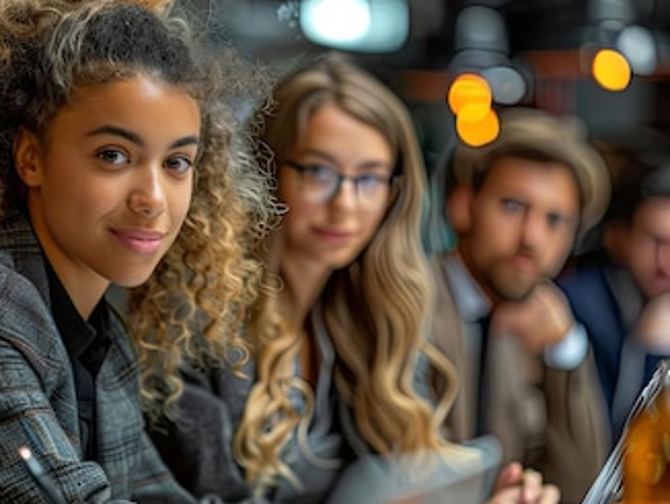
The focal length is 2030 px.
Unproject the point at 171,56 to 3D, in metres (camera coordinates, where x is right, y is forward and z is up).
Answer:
(-0.19, 2.35, 0.23)

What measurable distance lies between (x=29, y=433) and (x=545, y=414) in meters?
2.42

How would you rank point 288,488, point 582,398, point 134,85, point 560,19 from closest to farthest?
point 134,85
point 288,488
point 582,398
point 560,19

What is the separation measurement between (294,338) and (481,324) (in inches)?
54.6

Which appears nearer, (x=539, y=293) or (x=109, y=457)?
(x=109, y=457)

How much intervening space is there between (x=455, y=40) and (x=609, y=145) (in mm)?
1397

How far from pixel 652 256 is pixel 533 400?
78.5 inches

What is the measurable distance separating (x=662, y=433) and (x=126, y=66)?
2.93ft

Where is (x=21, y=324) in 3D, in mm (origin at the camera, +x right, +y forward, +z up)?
(-327, 2102, -75)

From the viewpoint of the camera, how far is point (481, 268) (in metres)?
4.61

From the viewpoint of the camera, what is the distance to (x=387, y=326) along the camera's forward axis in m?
3.24

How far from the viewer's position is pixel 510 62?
32.3 feet

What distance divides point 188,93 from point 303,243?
836 mm

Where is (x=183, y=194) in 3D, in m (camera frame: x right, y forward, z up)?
(-0.17, 2.34, 0.07)

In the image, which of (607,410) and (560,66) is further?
(560,66)

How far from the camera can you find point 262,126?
3056 mm

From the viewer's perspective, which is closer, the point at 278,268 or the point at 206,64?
the point at 206,64

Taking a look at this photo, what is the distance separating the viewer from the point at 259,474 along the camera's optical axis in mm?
2896

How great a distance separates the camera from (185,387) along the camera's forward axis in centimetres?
278

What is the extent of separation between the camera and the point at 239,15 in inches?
323

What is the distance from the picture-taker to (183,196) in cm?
234

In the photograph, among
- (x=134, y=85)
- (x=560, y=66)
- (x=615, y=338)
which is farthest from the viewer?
(x=560, y=66)

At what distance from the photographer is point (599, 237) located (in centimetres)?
885
